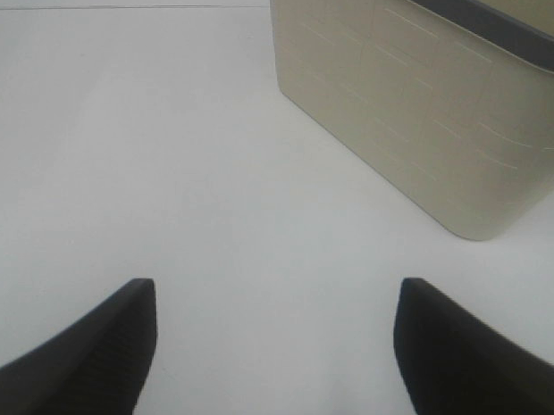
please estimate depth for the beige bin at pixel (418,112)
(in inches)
About 14 inches
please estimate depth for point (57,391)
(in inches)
About 3 inches
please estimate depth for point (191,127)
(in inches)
About 20 inches
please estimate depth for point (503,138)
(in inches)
About 12 inches
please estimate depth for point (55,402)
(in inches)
About 3 inches
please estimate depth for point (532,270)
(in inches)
About 16 inches
